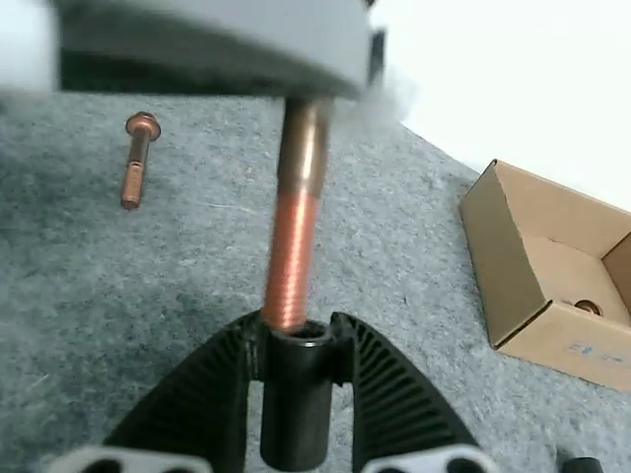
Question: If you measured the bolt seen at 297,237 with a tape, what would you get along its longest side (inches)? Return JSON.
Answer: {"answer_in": 2.2}

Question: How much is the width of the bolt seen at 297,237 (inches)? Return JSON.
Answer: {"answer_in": 0.4}

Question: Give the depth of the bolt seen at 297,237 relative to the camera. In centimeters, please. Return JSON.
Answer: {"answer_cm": 11.1}

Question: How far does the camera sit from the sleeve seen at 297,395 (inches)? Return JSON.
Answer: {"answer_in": 4.4}

